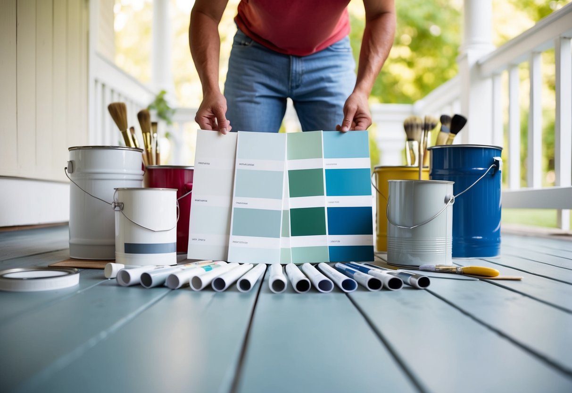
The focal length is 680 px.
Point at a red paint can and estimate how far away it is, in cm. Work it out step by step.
Position in the image: (182, 186)
Edge pixels: (164, 165), (185, 253)
Size in the image = √((185 − 164)² + (253 − 165)²) = 90 px
True size ≈ 23.0 cm
Distance = focal length × true size / size in the image = 680 × 23.0 / 90 = 173.8 cm
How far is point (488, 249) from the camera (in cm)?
167.6
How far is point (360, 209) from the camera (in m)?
1.611
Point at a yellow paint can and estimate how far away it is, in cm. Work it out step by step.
Position in the image: (384, 192)
Edge pixels: (376, 248), (400, 166)
Size in the image = √((400 − 376)² + (248 − 166)²) = 85 px
True size ≈ 22.9 cm
Distance = focal length × true size / size in the image = 680 × 22.9 / 85 = 183.2 cm
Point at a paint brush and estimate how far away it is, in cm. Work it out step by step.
Position in the image: (461, 269)
Edge pixels: (419, 267), (500, 272)
Size in the image = √((500 − 419)² + (272 − 267)²) = 81 px
True size ≈ 16.9 cm
Distance = focal length × true size / size in the image = 680 × 16.9 / 81 = 141.9 cm
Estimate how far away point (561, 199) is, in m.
2.097
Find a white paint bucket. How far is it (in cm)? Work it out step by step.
Position in the image: (101, 186)
Edge pixels: (83, 258), (109, 146)
Size in the image = √((109 − 83)² + (258 − 146)²) = 115 px
True size ≈ 26.7 cm
Distance = focal length × true size / size in the image = 680 × 26.7 / 115 = 157.9 cm
